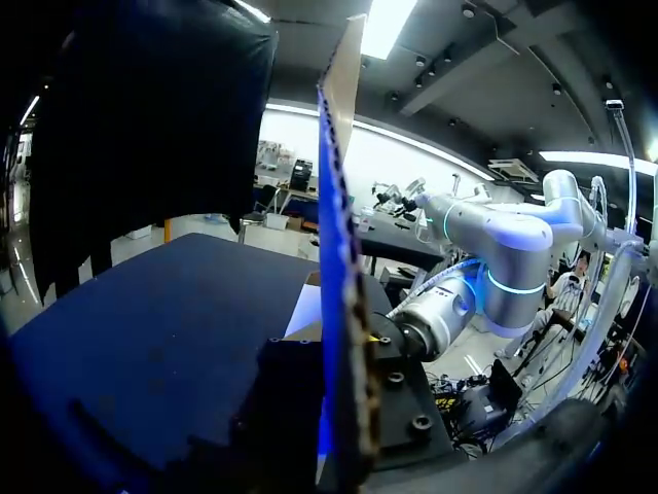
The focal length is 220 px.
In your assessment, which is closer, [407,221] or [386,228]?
[386,228]

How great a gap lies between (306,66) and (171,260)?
4239 mm

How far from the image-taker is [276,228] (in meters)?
4.03

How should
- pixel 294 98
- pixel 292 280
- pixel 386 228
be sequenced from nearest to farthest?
pixel 292 280 < pixel 386 228 < pixel 294 98

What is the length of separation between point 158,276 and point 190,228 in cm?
300.1

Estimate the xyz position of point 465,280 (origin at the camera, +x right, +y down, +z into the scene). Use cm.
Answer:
(22.6, 6.5, 31.2)

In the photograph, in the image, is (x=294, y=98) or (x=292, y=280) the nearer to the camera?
(x=292, y=280)

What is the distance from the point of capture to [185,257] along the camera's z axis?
484 mm

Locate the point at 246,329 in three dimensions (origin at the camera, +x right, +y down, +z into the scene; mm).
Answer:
(-140, 146, 319)

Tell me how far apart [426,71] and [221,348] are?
3.85m

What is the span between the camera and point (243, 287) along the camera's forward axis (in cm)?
44.3

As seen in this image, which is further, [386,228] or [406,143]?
[406,143]

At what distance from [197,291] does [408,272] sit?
2.13 metres

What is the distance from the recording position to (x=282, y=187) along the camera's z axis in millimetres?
4209

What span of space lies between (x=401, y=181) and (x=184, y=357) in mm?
5079

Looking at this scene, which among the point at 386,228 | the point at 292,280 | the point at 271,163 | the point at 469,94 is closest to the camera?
the point at 292,280

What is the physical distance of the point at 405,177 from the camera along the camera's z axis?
15.379 feet

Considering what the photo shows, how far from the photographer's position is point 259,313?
1.229 feet

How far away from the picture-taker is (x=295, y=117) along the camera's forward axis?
436.2cm

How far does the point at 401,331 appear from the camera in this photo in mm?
212

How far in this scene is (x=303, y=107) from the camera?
396.9 cm

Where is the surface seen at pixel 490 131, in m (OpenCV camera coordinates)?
(3.519, -2.428, 3.343)

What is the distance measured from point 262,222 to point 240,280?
3.903 ft
